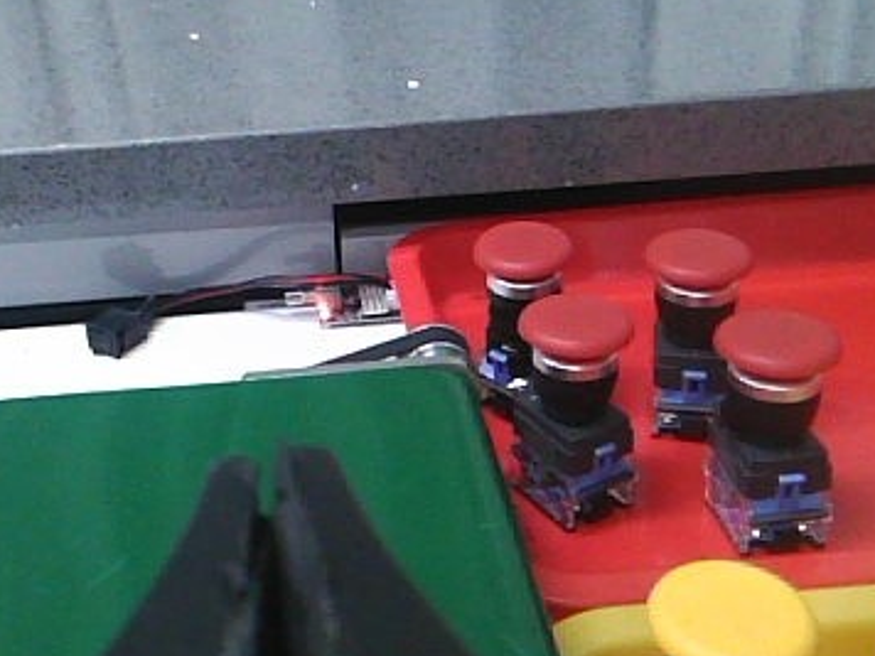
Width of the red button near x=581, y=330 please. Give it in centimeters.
3.7
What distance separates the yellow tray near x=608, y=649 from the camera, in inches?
13.6
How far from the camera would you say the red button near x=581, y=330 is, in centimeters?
40.7
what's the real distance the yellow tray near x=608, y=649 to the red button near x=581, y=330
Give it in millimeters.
105
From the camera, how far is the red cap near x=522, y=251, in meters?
0.459
